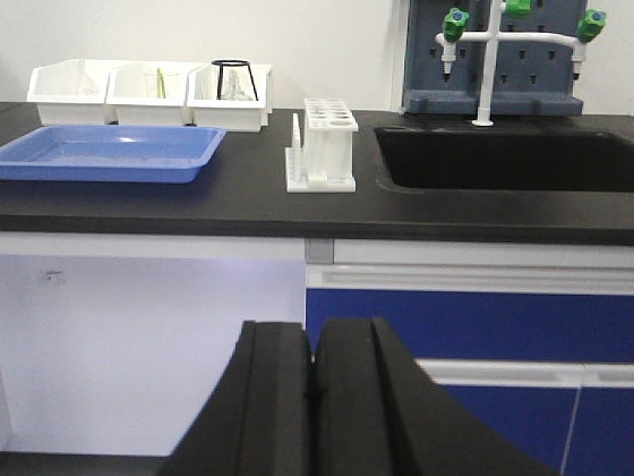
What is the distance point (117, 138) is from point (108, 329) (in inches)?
16.79

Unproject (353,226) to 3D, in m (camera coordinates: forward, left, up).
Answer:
(0.705, -0.046, 0.015)

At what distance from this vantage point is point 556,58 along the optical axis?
1.290m

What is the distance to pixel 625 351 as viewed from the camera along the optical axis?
0.789 meters

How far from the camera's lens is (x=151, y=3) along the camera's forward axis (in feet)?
4.246

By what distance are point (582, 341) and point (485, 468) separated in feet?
2.618

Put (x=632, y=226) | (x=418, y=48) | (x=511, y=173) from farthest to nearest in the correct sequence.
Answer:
1. (x=418, y=48)
2. (x=511, y=173)
3. (x=632, y=226)

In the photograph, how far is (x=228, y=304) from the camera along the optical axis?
1173 millimetres

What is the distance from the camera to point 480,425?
82mm

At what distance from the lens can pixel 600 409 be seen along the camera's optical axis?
82.4 cm

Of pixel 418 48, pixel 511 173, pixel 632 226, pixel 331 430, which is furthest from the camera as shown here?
pixel 418 48

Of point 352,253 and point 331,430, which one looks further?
point 352,253

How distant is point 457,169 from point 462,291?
510mm

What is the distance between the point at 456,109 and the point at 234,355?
1241 mm

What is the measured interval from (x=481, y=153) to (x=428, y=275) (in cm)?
53.8

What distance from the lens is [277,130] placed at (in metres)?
1.133

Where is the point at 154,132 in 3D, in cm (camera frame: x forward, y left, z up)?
(101.0, 29.7, 19.3)

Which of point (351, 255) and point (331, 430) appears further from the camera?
point (351, 255)

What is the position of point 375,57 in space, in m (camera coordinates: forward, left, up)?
(1.329, -0.140, 0.436)

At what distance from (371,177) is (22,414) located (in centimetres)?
99.2

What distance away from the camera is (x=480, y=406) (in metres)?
0.826

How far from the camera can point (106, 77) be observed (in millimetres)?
1118

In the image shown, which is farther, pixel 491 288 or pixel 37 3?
pixel 37 3
